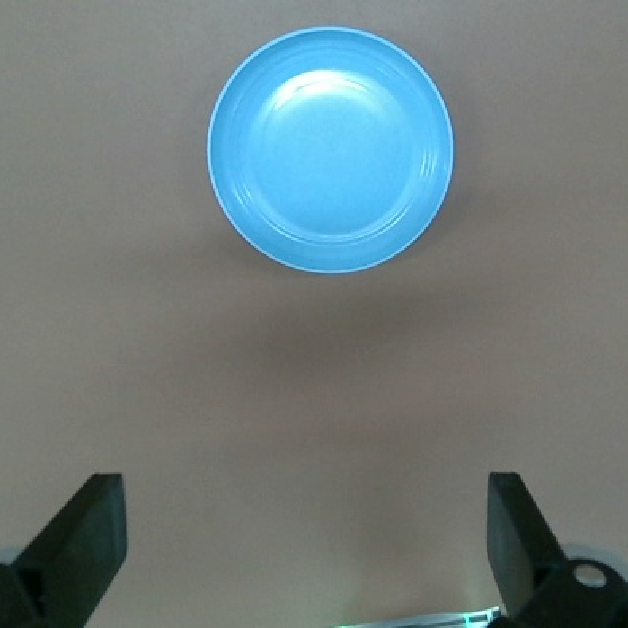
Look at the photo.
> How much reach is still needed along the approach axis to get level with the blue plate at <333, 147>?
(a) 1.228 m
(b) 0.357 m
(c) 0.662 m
b
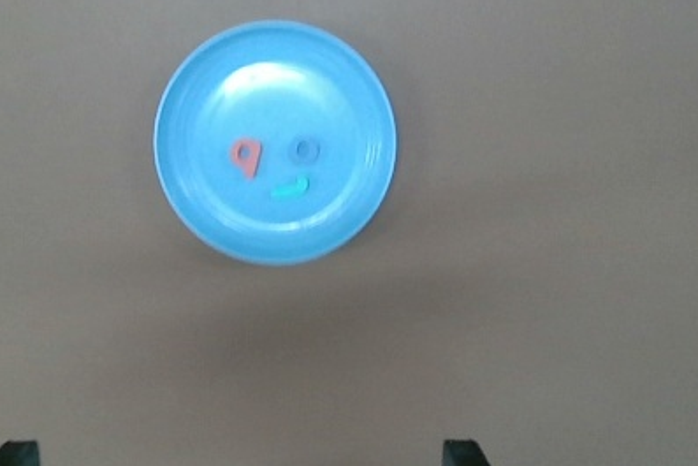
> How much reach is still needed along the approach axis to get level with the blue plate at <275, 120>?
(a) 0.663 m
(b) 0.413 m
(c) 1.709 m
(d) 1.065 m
b
